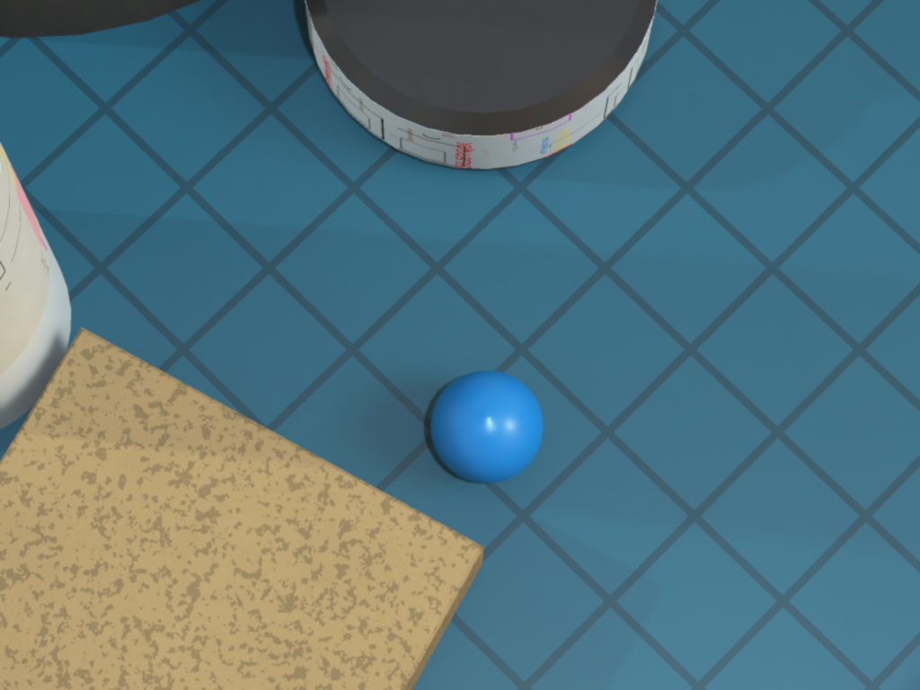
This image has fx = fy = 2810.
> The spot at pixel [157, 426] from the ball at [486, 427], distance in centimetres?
7.5 centimetres
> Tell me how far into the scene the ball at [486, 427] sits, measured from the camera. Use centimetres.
64.2 centimetres
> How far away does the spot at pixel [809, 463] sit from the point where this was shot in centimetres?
66.8 centimetres
